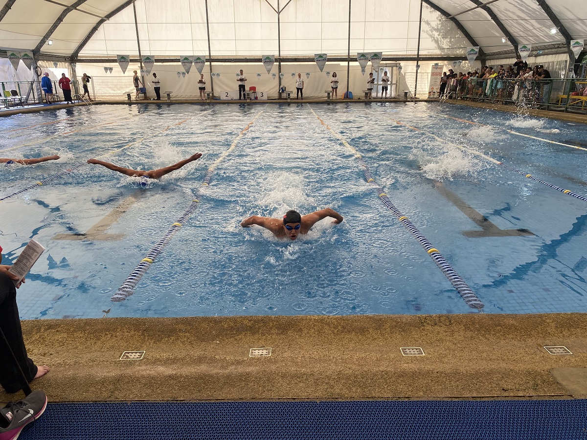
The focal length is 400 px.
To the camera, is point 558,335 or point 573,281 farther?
point 573,281

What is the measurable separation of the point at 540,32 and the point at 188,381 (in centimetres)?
2200

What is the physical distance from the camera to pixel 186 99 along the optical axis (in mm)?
24797

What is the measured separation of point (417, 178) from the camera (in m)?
6.87

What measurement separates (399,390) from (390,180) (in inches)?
203

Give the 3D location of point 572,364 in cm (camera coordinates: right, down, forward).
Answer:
(152, 79, 215)

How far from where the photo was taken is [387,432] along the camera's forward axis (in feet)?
5.79

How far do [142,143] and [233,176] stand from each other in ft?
14.9

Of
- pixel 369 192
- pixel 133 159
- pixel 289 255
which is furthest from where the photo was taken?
pixel 133 159

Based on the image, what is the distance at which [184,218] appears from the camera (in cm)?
509

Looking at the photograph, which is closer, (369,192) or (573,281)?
(573,281)

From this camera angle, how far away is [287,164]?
26.0 ft

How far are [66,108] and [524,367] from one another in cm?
2330

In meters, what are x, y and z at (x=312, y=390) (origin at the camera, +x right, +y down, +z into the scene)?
(0.10, 0.86, 1.99)

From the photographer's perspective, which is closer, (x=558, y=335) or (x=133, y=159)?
(x=558, y=335)

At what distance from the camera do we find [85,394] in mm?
1987

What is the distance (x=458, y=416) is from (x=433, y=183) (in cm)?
518

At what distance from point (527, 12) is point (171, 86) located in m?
19.9

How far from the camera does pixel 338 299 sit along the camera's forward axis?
11.3ft

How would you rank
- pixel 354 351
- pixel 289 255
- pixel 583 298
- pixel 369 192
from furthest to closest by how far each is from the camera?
pixel 369 192, pixel 289 255, pixel 583 298, pixel 354 351

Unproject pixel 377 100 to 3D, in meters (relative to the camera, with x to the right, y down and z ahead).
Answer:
(4.95, -7.06, 23.31)

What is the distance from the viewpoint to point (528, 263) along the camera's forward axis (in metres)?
3.89

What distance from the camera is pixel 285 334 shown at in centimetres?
252
